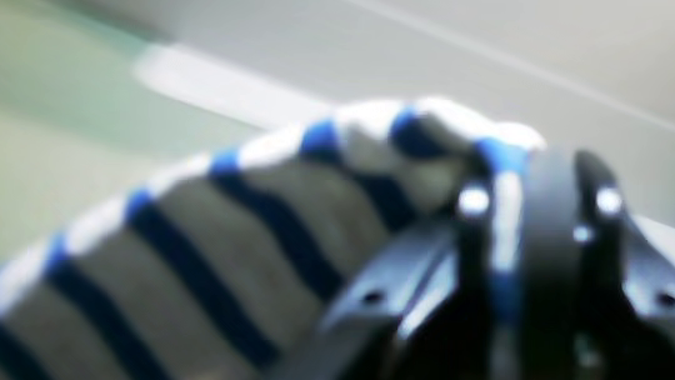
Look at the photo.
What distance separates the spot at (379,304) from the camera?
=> around 8.6 cm
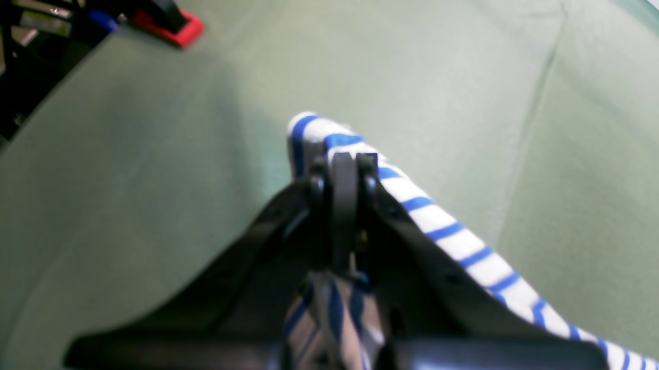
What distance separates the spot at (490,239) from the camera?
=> around 17.6 cm
